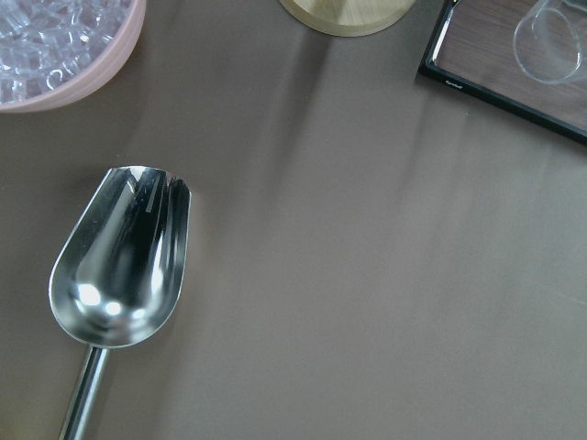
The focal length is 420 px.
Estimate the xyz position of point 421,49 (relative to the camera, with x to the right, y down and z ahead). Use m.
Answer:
(0.114, -0.152, 0.382)

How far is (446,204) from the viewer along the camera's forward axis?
383 mm

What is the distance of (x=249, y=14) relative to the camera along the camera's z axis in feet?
1.218

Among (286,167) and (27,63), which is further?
(286,167)

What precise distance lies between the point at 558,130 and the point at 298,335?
0.300m

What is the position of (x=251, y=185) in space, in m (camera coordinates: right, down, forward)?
(-0.038, -0.029, 0.371)

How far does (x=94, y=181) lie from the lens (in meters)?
0.361

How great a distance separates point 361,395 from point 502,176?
235mm

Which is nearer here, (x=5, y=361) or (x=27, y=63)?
(x=27, y=63)

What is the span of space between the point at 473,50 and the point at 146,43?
28.7 cm

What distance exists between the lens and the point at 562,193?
0.391 meters

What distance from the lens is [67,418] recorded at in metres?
0.306

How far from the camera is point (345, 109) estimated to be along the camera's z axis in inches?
14.84

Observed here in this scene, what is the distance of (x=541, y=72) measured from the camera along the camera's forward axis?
0.380 m

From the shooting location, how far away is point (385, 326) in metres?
0.378

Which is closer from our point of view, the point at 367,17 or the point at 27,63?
the point at 27,63

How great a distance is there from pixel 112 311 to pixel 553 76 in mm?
431

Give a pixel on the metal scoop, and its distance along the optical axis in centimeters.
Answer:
(124, 266), 33.8 centimeters
